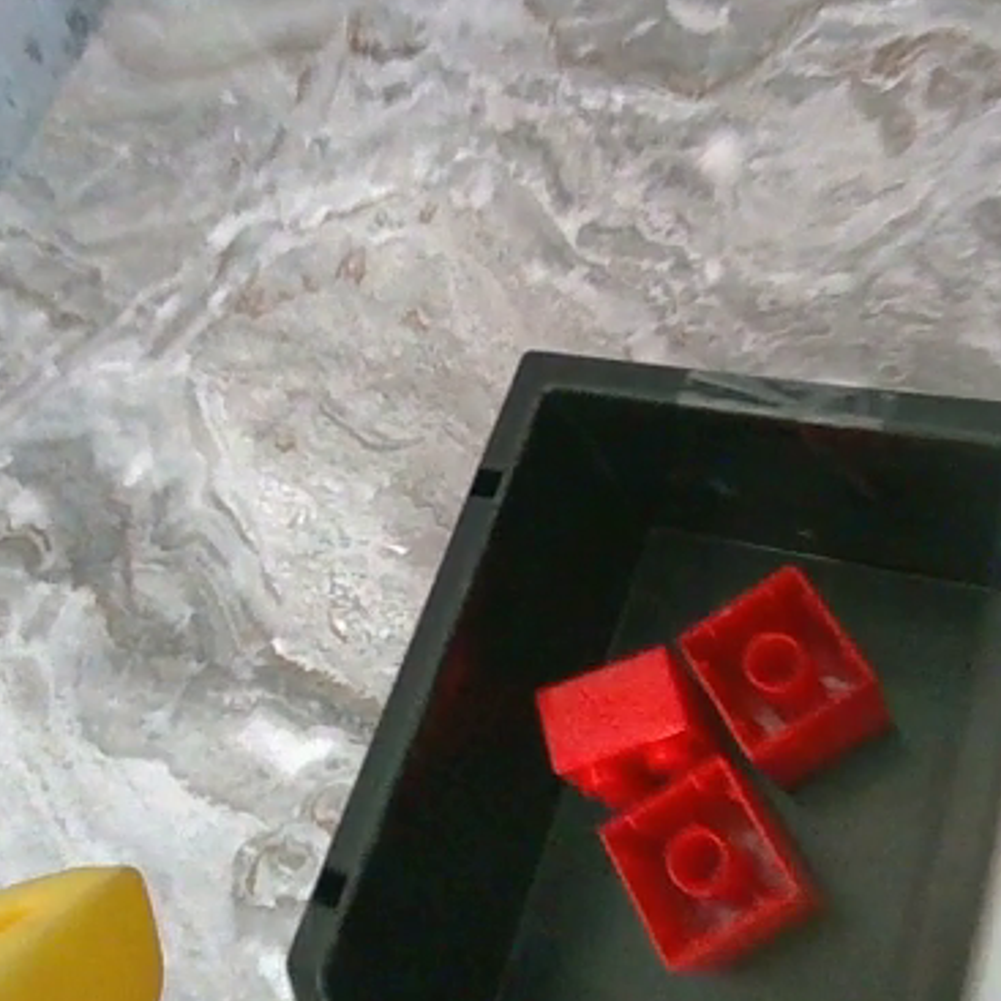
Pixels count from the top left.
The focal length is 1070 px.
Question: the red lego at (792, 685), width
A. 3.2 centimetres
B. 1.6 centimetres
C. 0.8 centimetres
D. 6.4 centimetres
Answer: A

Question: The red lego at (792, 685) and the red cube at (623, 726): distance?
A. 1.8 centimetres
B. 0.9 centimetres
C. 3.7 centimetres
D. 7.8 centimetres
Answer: C

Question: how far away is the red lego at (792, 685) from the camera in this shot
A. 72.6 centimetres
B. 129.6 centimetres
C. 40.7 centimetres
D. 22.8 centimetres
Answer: D

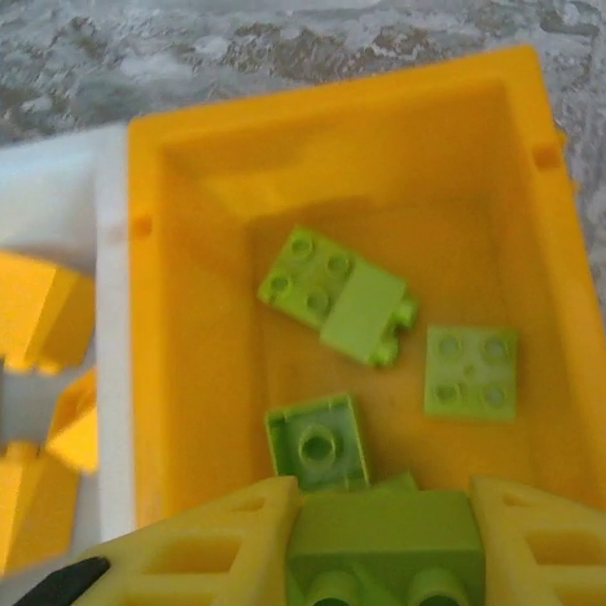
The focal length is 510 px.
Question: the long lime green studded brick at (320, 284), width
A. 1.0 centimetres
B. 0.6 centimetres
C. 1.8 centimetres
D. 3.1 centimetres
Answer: D

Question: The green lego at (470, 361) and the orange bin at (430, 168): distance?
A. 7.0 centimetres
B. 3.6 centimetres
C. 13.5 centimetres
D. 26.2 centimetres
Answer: A

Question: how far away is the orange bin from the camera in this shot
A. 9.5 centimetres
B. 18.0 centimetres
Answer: B

